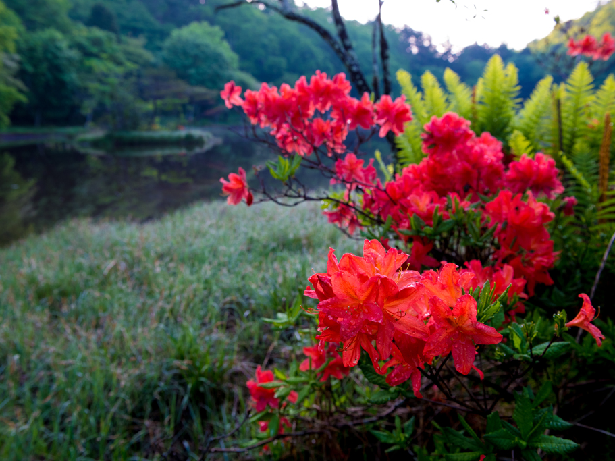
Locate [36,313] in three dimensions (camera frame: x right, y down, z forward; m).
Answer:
(-1.93, 0.59, 2.49)

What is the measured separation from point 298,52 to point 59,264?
36585 mm

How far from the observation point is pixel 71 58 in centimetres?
2182

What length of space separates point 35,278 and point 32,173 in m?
11.5

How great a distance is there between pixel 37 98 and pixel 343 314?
28.9 meters

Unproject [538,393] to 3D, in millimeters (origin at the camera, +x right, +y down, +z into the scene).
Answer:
(411, 290, 603)

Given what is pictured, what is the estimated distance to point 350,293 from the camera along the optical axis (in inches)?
15.7

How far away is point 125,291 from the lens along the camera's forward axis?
2595 millimetres

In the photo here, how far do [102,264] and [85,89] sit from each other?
2598 cm

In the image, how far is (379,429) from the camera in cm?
113

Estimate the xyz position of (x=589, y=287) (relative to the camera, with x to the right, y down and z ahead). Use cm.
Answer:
(86, 17, 103)

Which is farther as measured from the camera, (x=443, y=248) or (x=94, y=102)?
(x=94, y=102)

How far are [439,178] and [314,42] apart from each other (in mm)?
40170

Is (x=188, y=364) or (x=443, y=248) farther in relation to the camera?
(x=188, y=364)

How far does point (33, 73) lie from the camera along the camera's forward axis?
2171 centimetres

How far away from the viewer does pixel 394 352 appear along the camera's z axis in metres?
0.47

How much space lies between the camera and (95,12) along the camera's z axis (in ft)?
93.7

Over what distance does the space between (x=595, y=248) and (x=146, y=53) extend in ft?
109

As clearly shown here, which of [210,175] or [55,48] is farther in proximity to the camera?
[55,48]

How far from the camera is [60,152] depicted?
1642 centimetres

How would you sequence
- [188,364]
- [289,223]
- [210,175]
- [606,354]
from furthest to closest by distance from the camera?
1. [210,175]
2. [289,223]
3. [188,364]
4. [606,354]

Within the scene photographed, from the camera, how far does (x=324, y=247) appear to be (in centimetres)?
314

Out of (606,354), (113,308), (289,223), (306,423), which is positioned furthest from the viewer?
(289,223)
